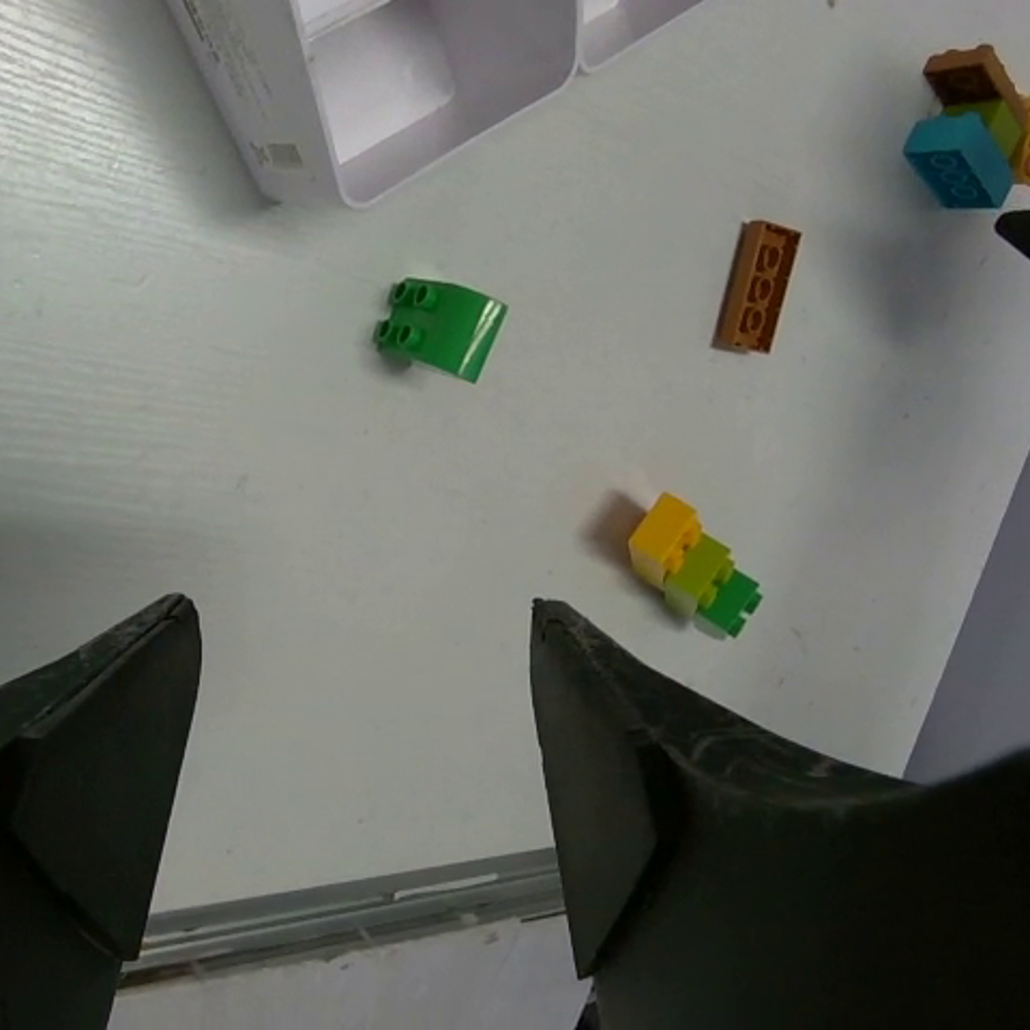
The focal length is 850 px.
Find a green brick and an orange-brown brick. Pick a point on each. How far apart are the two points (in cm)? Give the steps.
Green brick: pixel (996, 116), depth ≈ 45.9 cm
Orange-brown brick: pixel (767, 247), depth ≈ 42.5 cm
Difference in the image plane ≈ 16.5 cm
Depth difference = 45.9 − 42.5 = 3.4 cm
Total distance = √(difference in the image plane² + depth difference²) = √(16.5² + 3.4²) = 16.8 cm
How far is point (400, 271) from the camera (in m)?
0.34
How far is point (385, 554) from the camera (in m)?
0.38
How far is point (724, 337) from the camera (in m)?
0.44
